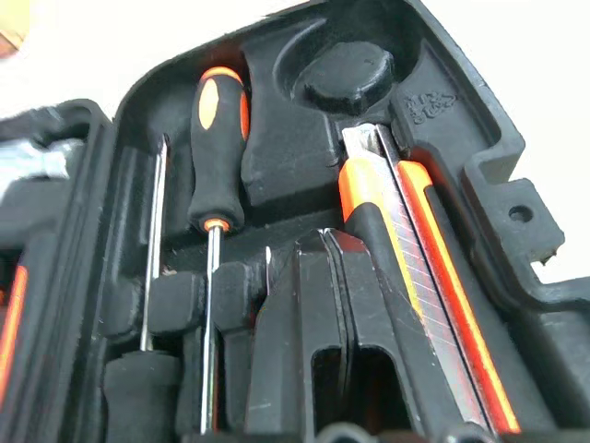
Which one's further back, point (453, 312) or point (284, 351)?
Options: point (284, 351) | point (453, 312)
point (453, 312)
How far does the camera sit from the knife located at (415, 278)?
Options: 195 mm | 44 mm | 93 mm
93 mm
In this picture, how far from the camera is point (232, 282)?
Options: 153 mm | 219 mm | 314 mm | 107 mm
107 mm
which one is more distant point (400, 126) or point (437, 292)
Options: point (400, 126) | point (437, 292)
point (400, 126)
